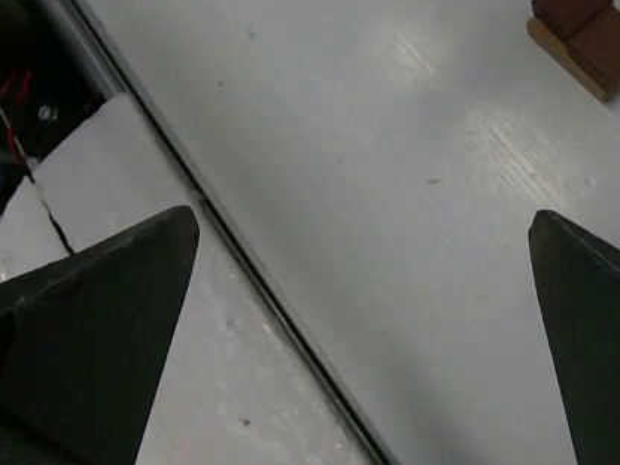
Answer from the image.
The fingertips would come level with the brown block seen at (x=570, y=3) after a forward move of 16.8 cm.
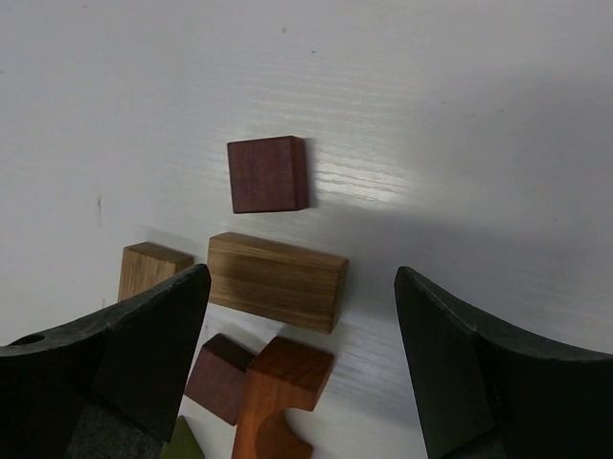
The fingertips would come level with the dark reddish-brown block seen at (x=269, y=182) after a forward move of 3.0 cm.
